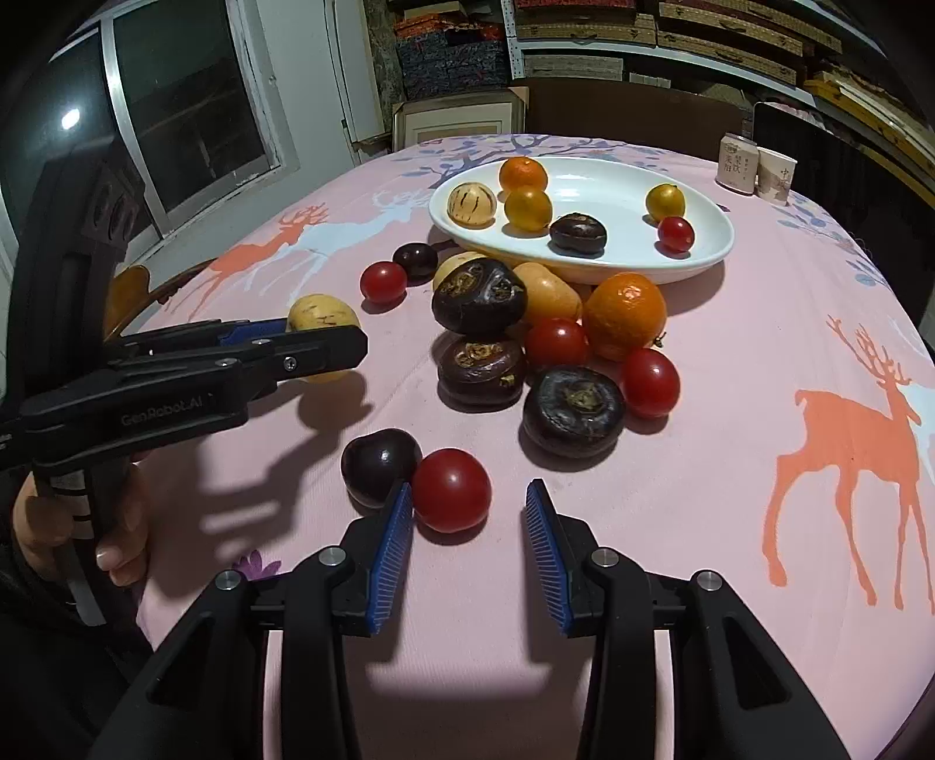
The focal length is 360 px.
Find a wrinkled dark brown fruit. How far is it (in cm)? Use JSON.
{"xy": [485, 373], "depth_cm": 15.9}
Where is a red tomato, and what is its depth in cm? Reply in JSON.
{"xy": [449, 481], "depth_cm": 11.8}
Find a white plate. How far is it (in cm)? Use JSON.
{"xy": [608, 191], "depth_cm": 31.6}
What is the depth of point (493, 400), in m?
0.161
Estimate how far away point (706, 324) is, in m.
0.190
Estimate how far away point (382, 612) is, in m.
0.069
